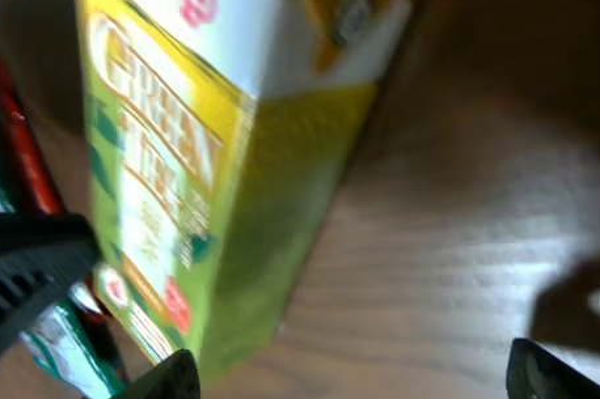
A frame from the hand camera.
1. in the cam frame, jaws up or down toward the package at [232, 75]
Up.
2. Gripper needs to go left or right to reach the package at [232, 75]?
Left.
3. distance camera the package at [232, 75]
6.8 cm.
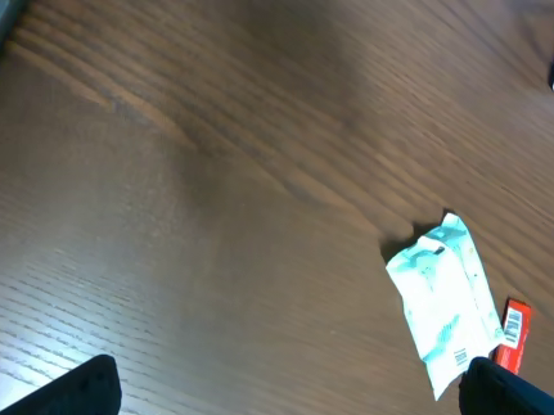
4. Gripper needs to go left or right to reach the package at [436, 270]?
Right.
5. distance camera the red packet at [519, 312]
37.7 cm.
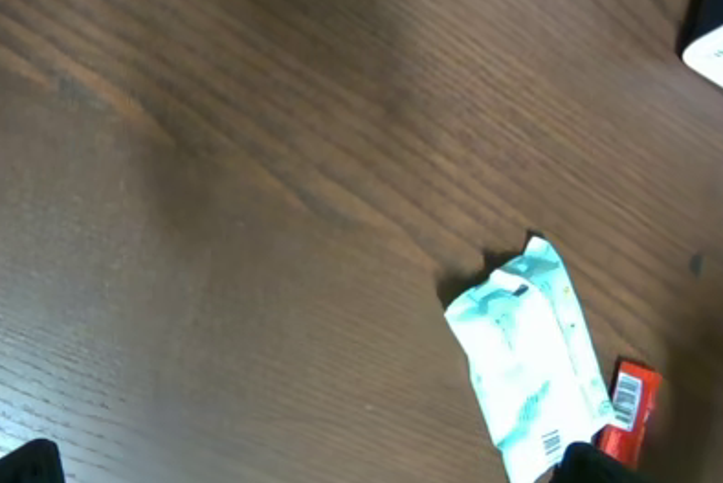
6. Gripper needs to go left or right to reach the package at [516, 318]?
Right.
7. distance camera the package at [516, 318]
31.7 cm.
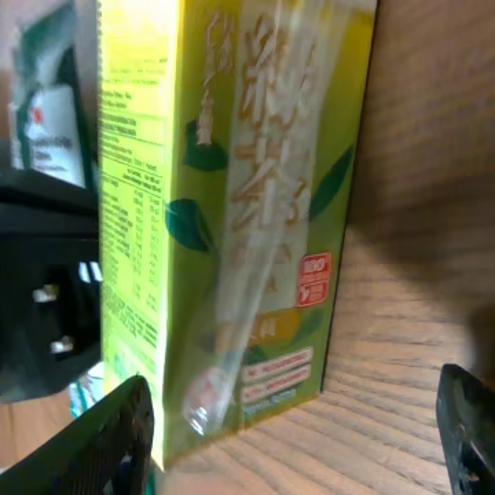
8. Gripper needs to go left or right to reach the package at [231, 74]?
Left.
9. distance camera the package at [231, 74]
8.7 cm.
